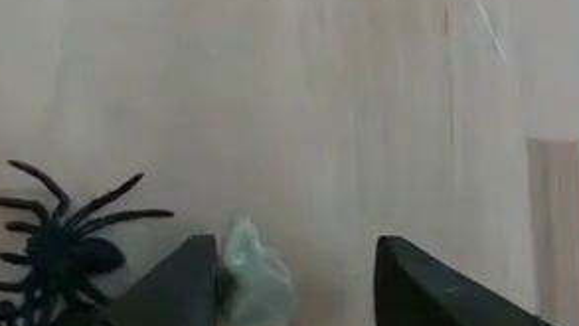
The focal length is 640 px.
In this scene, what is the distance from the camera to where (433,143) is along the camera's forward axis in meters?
0.12

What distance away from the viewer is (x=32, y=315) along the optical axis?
103 millimetres

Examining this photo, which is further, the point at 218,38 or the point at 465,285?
the point at 218,38

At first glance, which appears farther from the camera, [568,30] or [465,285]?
[568,30]

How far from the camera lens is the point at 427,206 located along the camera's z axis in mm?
120

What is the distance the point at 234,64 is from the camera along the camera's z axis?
0.392 ft

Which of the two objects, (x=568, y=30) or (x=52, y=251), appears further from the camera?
(x=568, y=30)

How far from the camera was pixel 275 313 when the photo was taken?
4.21 inches

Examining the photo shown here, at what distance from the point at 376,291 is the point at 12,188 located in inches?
2.53

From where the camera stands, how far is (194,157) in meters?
0.12

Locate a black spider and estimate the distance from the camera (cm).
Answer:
(46, 265), 10.5 cm

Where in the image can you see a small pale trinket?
(257, 283)

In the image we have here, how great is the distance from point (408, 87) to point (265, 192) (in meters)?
0.03

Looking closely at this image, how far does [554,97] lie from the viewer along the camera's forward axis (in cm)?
12.9

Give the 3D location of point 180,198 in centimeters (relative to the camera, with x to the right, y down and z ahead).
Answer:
(-1.9, 0.6, 11.3)

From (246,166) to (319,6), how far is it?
3.5 centimetres

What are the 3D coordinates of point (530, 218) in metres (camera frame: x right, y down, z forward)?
(0.045, 0.010, 0.123)

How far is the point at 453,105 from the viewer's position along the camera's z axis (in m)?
0.12

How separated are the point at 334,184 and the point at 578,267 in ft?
0.16
